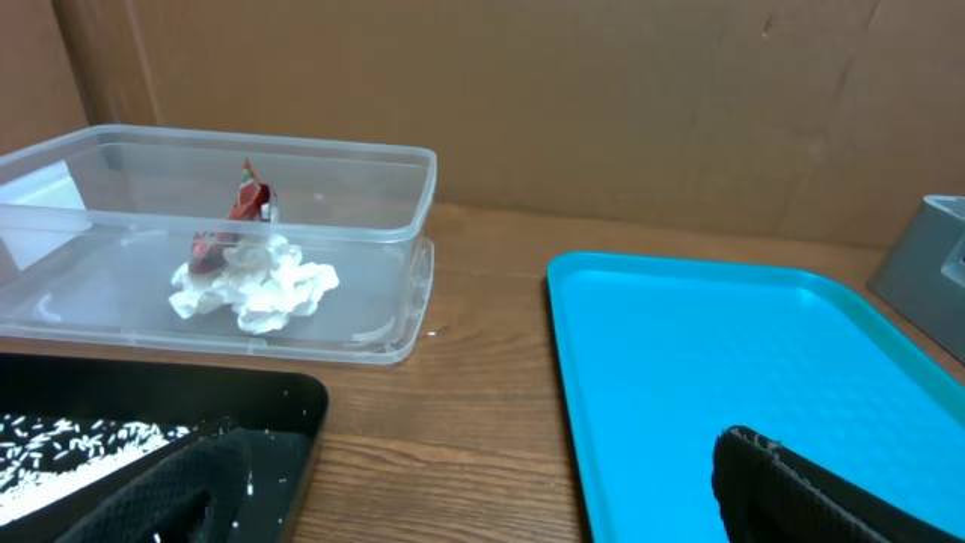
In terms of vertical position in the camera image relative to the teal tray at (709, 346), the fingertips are further down.
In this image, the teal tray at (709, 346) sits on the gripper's right.
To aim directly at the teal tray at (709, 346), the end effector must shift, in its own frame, down.
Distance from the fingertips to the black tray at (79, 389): 31 cm.
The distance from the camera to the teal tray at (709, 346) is 41 cm.
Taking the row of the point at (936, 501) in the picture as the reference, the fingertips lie above it.
